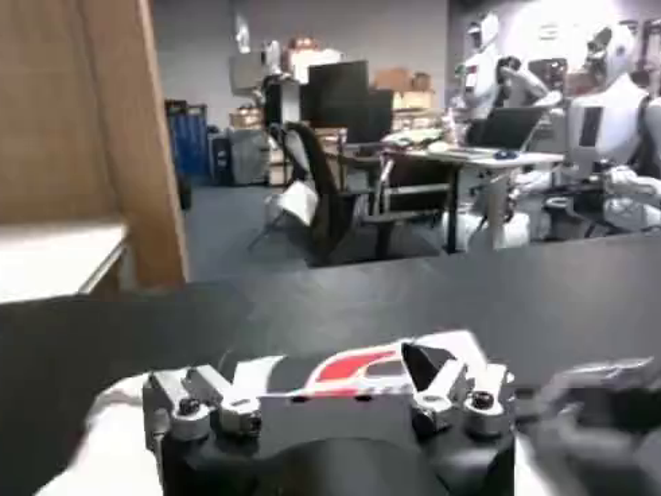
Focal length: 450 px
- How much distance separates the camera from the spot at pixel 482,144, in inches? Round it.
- roughly 82 inches
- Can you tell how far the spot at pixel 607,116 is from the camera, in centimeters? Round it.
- roughly 186 centimeters
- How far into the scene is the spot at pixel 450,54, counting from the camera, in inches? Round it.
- roughly 275 inches
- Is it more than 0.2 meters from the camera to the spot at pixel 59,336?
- yes
